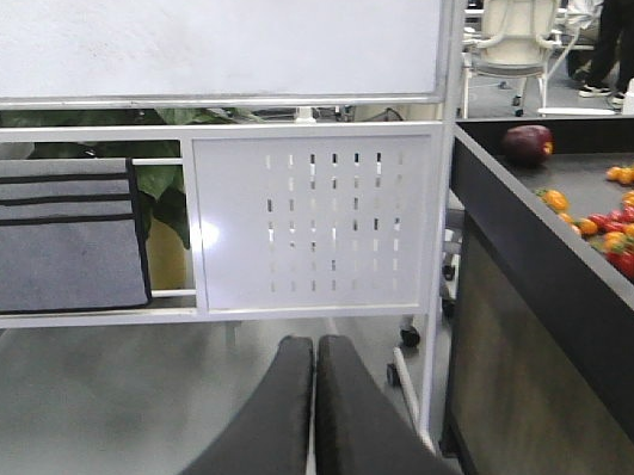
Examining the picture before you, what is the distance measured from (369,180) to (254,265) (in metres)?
0.276

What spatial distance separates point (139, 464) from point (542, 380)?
3.098ft

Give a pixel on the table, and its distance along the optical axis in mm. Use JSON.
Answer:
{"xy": [603, 275], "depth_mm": 599}

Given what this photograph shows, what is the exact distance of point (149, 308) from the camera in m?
1.200

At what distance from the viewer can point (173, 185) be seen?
1657 millimetres

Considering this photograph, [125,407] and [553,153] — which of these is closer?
[553,153]

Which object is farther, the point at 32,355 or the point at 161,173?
the point at 32,355

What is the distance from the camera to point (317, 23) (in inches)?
38.19

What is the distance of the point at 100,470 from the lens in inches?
53.16

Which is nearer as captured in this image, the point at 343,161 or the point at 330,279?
the point at 343,161

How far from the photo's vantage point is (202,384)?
5.346 feet

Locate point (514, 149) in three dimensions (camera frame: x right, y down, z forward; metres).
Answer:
(0.365, -0.163, 1.099)

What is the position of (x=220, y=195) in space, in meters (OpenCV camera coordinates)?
(-0.177, -0.078, 1.081)

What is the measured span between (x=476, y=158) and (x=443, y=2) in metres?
0.265

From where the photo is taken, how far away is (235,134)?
102.8 centimetres

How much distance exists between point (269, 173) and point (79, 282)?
16.49 inches

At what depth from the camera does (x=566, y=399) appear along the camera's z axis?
78.7cm

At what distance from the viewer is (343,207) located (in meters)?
1.104

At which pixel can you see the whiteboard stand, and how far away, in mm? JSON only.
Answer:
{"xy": [311, 215], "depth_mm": 1108}
